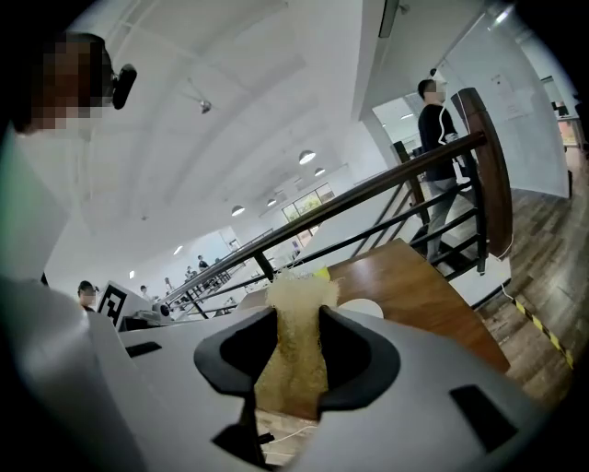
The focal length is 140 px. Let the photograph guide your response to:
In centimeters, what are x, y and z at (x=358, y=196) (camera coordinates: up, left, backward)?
(20.8, -30.5, -64.8)

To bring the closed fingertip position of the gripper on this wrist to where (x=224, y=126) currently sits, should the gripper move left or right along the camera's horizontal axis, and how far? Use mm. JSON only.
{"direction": "left", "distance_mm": 1737}

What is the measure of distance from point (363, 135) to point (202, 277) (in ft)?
14.095

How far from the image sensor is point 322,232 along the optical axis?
2417mm

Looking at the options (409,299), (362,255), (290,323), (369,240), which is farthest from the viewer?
(369,240)

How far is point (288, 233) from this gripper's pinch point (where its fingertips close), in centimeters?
70.9

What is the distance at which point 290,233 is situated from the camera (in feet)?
2.655

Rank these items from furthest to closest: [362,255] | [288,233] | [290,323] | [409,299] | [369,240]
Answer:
1. [369,240]
2. [288,233]
3. [362,255]
4. [409,299]
5. [290,323]

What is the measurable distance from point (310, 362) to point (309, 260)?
0.768 meters

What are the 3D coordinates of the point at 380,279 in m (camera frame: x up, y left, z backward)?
(-0.142, -0.286, -0.428)

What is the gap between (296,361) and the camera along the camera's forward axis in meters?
0.091

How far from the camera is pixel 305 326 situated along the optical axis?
0.300ft

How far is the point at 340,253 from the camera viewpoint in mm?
2412

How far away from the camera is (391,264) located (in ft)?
1.512

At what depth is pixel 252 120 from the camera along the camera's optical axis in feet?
9.193

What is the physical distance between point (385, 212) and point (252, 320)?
2.444 m

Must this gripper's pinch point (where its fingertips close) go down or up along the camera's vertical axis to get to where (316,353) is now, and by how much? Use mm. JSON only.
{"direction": "down", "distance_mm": 38}

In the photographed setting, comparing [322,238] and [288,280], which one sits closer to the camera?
[288,280]

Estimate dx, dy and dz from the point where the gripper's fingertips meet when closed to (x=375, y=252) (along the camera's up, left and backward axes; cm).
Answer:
(-1.1, -36.9, -49.2)

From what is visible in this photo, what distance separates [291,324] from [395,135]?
13.980 feet

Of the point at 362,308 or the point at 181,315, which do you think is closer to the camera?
the point at 362,308

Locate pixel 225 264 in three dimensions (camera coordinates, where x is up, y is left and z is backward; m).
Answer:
(-0.207, 0.582, -1.036)

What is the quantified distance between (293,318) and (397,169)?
785 millimetres

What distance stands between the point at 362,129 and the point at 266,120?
8.097 ft

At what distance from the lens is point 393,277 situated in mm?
403

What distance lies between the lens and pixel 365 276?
1.612ft
